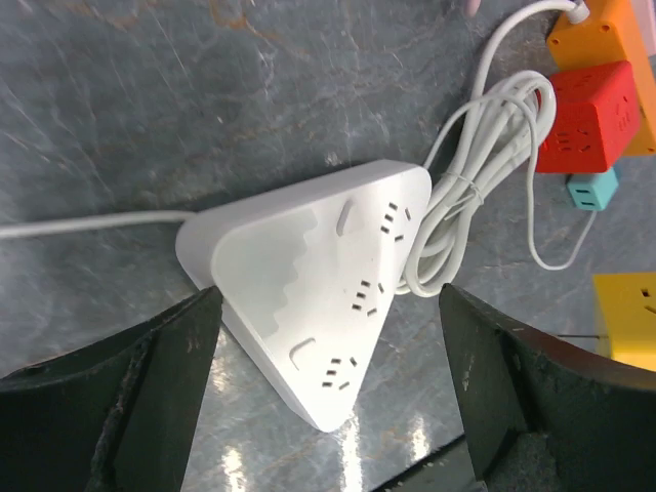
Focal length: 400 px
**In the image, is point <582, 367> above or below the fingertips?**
below

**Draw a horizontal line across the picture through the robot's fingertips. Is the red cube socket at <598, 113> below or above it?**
above

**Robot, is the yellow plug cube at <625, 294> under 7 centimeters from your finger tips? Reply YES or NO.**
NO

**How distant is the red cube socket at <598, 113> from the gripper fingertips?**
24.5 centimeters

